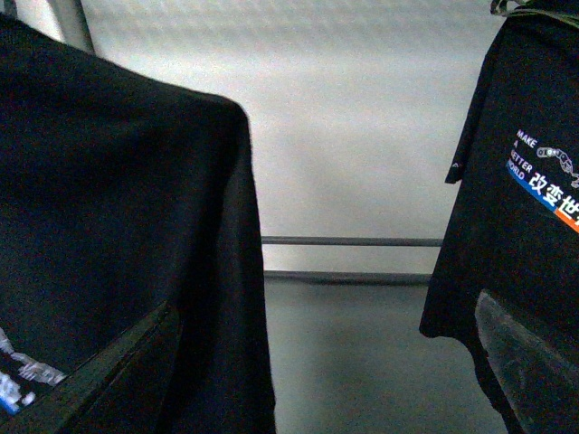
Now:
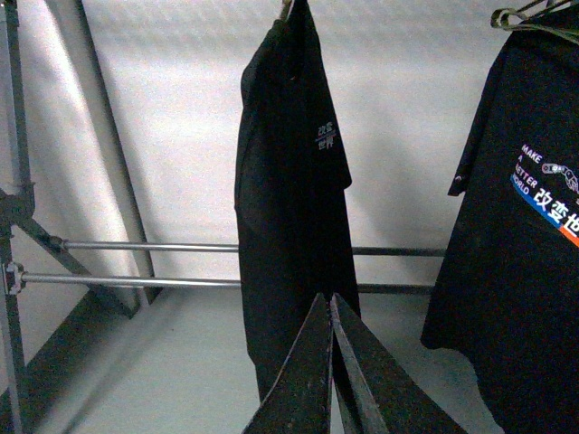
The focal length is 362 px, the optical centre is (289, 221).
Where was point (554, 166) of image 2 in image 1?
[548, 150]
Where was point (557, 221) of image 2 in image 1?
[552, 204]
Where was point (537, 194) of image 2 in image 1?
[532, 179]
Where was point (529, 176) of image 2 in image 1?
[524, 161]
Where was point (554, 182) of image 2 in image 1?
[548, 165]
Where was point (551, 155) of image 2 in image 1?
[546, 139]
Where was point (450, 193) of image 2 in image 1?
[447, 180]
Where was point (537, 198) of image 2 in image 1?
[532, 182]
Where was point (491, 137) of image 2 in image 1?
[487, 124]
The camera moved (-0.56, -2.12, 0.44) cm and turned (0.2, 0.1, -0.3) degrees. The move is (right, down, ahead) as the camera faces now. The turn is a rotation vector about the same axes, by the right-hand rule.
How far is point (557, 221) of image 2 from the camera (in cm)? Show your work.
In image 1: (552, 204)
Lens distortion: small
Without the rotation = (552, 204) rotated by (-0.2, -0.1, 0.3) degrees = (551, 207)
Parallax in y = 207 − 221 = -14 px
Pixels from centre = 207 − 221 = -14 px
Depth = (focal length × move down − pixels from centre × move ahead) ÷ parallax = (362 × (-2.12) − (-14) × 0.44) ÷ (-14) = (-767.44 − (-6.16)) ÷ (-14) = -761.28 ÷ (-14) = 54.4 cm
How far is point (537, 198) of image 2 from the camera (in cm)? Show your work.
In image 1: (532, 182)
Lens distortion: small
Without the rotation = (532, 182) rotated by (-0.2, -0.1, 0.3) degrees = (531, 185)
Parallax in y = 185 − 198 = -13 px
Pixels from centre = 185 − 221 = -36 px
Depth = (focal length × move down − pixels from centre × move ahead) ÷ parallax = (362 × (-2.12) − (-36) × 0.44) ÷ (-13) = (-767.44 − (-15.84)) ÷ (-13) = -751.6 ÷ (-13) = 57.8 cm
